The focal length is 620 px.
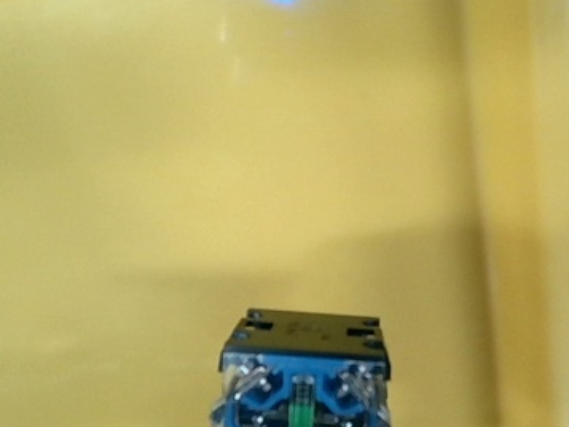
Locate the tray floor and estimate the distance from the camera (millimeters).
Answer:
[85,196], 196 millimeters

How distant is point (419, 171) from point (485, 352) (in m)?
0.073

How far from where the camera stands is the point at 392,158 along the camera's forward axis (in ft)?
0.613

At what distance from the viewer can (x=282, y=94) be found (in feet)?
0.596

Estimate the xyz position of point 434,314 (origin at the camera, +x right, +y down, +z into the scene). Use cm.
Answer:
(5.1, 3.5, 20.6)

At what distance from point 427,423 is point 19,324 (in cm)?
14.7

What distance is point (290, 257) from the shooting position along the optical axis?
0.657 feet

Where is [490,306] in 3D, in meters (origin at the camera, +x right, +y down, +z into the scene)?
(0.070, 0.032, 0.203)

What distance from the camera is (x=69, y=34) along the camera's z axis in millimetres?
178

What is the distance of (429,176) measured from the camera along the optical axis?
18.8cm

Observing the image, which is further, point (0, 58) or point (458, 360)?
point (458, 360)

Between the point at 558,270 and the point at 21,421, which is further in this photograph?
the point at 21,421

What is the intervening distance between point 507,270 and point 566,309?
2.2cm

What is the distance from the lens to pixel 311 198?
19.3 cm

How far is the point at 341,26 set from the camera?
17.4 cm

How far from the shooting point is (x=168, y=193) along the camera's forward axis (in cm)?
19.4

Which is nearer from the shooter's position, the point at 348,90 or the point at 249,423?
the point at 249,423

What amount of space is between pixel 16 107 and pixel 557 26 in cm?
14.8
